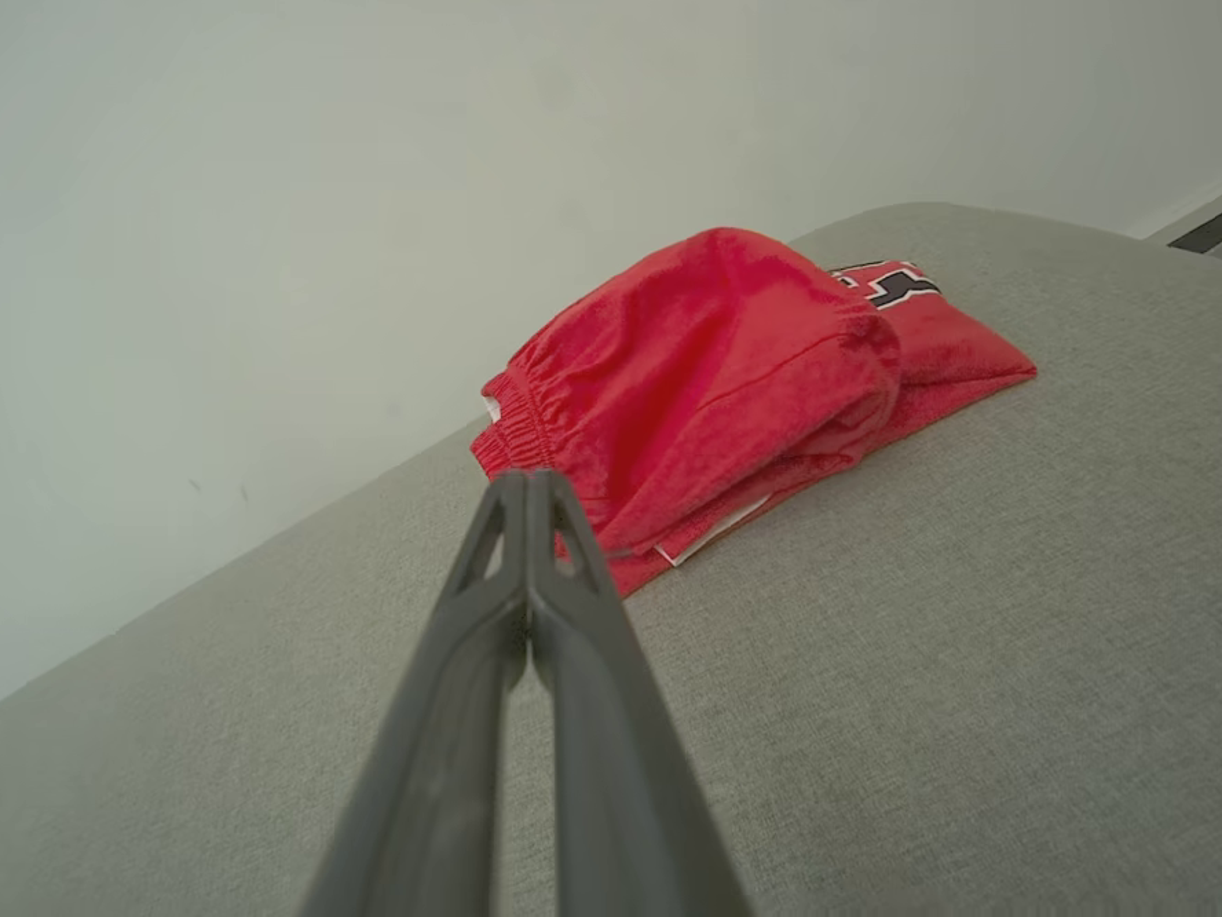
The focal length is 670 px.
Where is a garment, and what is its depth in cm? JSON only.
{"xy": [723, 377], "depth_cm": 31.1}
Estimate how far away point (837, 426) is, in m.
0.296
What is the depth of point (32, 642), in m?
0.694
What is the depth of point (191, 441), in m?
0.630
